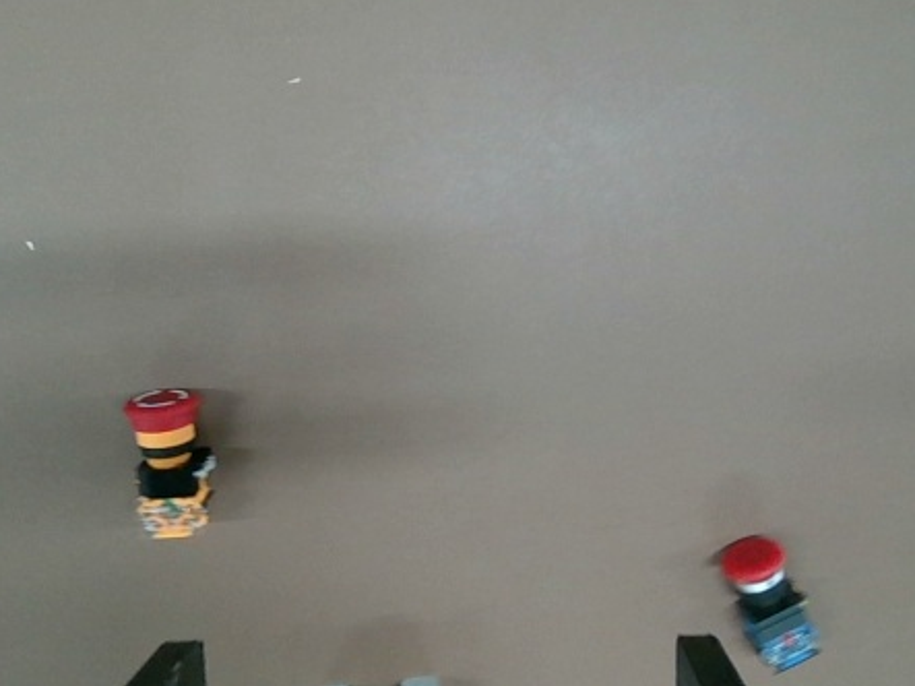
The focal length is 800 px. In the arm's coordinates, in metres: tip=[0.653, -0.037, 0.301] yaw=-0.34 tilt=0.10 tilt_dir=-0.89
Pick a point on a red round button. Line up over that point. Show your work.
Red round button: pixel (767, 600)
Spot straight below the gripper: (423, 376)
Gap right in the image: about 0.203 m
Gap up in the image: about -0.139 m
Image right, in the arm's axes = (cos(yaw), sin(yaw)) = (cos(-0.34), sin(-0.34)) = (0.943, -0.333)
Image up, in the arm's axes = (-sin(yaw), cos(yaw)) = (0.333, 0.943)
Move = gap right * image right + gap up * image up = 0.203 * (0.943, -0.333) + (-0.139) * (0.333, 0.943) = (0.145, -0.199) m
Target = tip + move = (0.653, -0.037) + (0.145, -0.199) = (0.798, -0.236) m
Length of the move = sqrt(0.145^2 + (-0.199)^2) = 0.246 m
Lined up before moving (within 0.02 m)? 0.246 >= 0.02, so no
